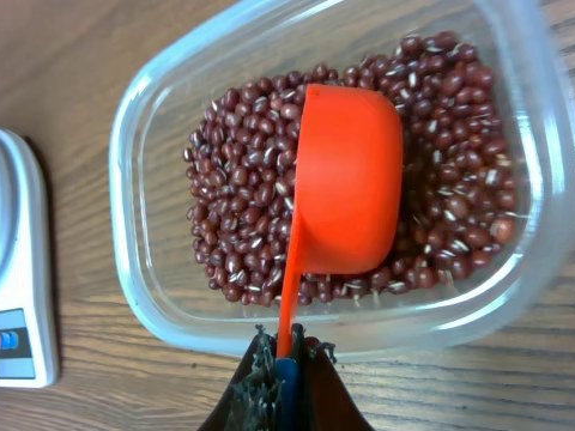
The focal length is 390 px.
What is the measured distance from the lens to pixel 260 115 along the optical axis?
16.1 cm

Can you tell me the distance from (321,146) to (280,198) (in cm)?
4.8

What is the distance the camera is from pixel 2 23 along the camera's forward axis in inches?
15.66

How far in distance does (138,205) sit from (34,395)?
0.20m

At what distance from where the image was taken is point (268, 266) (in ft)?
0.52

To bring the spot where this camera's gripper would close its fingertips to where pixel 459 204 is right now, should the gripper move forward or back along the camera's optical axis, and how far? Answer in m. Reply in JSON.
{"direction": "forward", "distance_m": 0.033}

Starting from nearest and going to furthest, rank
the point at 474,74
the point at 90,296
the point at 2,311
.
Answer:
1. the point at 474,74
2. the point at 90,296
3. the point at 2,311

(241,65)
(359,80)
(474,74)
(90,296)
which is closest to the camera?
(474,74)

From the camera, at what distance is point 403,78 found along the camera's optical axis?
0.470ft

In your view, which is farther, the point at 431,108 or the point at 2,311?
the point at 2,311

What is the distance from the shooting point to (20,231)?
0.31 m

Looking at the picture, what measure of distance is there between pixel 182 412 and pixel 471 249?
0.656 feet

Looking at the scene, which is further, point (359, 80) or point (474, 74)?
point (359, 80)

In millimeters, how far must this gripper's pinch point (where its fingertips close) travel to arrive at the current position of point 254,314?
120

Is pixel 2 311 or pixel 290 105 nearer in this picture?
pixel 290 105

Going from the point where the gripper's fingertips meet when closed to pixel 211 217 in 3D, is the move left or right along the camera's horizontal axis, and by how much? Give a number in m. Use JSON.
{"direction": "left", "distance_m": 0.036}

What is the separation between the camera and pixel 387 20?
0.18m

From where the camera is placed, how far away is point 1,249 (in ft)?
0.99

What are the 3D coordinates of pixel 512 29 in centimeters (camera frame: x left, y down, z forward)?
(-9.2, -7.6, 15.5)

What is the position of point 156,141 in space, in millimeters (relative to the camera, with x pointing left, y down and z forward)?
(88, -50, 265)

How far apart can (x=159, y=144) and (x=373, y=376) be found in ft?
0.64

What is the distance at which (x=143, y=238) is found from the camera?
0.873 ft

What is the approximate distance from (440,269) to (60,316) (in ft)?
0.98

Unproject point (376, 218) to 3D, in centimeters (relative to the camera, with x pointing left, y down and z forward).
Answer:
(-2.6, 0.1, 11.1)

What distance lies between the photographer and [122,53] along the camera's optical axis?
291 mm

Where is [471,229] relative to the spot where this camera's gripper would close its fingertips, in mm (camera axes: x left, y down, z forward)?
(-57, -30, 30)

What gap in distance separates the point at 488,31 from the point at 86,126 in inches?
11.23
